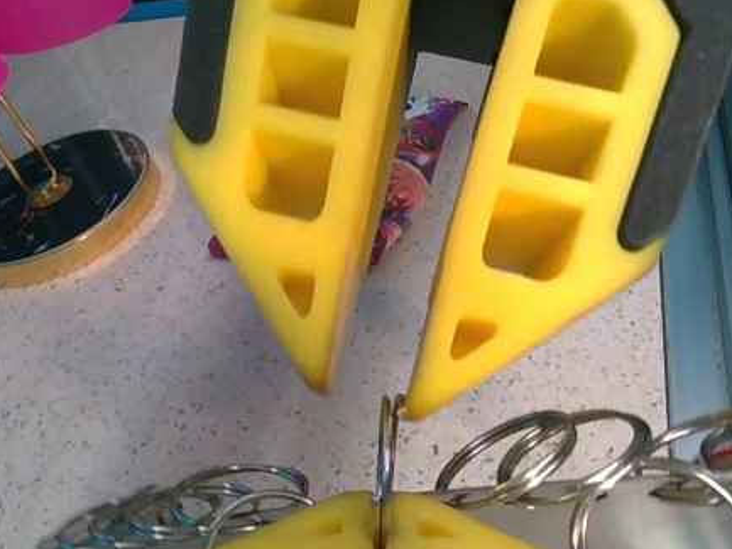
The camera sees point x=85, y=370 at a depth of 0.377 metres.
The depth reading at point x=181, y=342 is 0.376 metres.
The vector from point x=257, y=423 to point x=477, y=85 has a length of 0.302 metres.
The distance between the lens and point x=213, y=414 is 0.334 metres.
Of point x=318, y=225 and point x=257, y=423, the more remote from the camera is point x=257, y=423.
